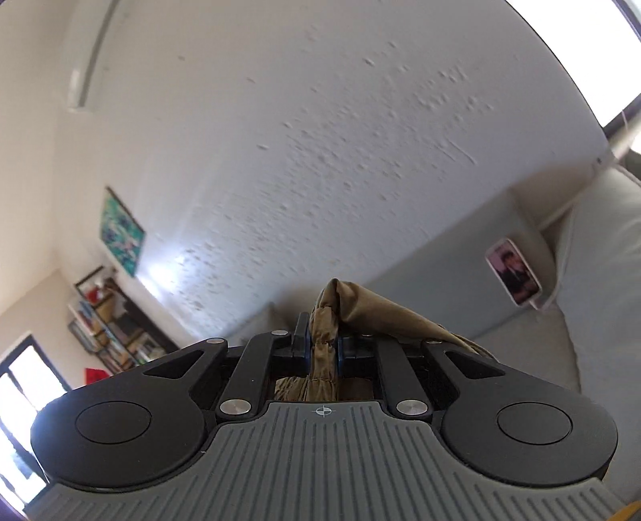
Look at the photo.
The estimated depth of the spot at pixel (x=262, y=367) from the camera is 7 centimeters.
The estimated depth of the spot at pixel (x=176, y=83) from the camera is 92 centimeters.
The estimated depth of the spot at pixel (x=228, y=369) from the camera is 8 centimeters.
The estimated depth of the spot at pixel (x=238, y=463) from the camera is 4 centimeters.
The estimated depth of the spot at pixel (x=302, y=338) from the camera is 10 centimeters.
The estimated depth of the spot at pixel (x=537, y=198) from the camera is 68 centimeters.
